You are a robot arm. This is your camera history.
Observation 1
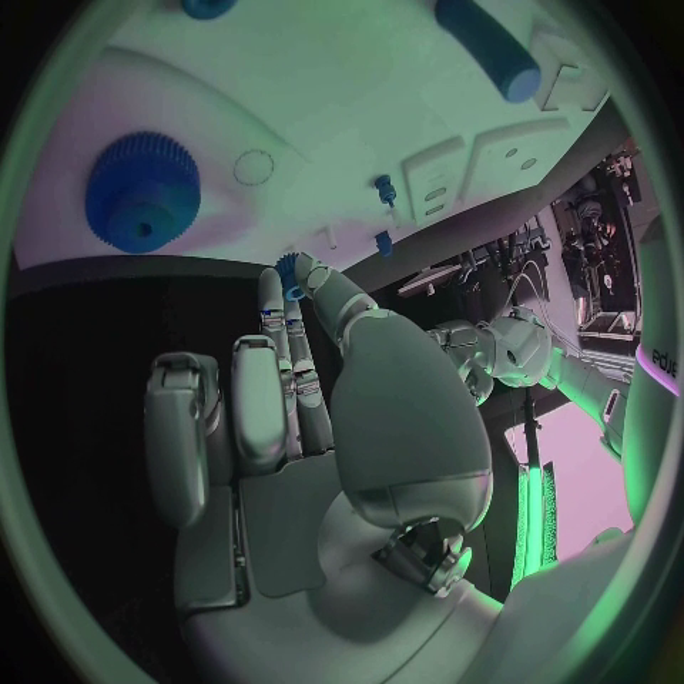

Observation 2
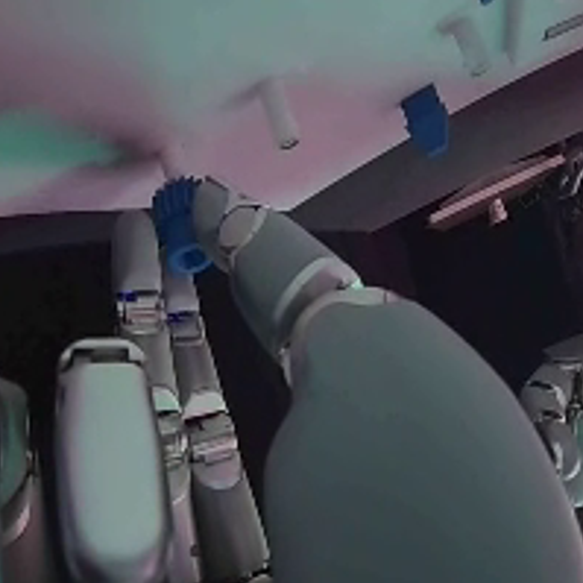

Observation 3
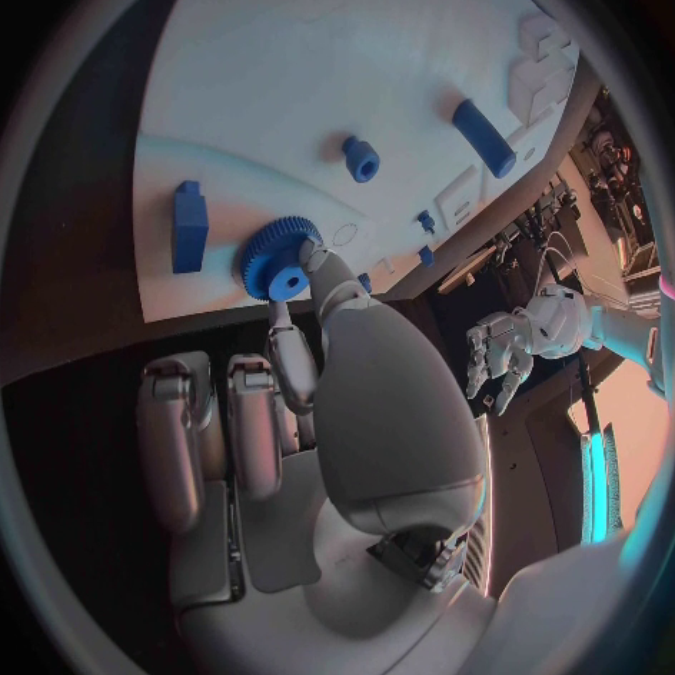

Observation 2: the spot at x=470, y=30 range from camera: 12.9 centimeters.
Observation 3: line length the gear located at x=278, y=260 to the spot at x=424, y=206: 15.2 centimeters.
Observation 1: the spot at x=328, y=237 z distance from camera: 18.2 centimeters.
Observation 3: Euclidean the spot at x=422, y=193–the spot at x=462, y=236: 27.0 centimeters.
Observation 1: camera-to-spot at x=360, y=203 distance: 15.8 centimeters.
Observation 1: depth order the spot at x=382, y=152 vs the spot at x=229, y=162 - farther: The spot at x=382, y=152.
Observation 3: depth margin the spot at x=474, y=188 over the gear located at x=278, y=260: 4.5 centimeters.
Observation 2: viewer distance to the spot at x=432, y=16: 12.1 centimeters.
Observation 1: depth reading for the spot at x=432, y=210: 18.9 centimeters.
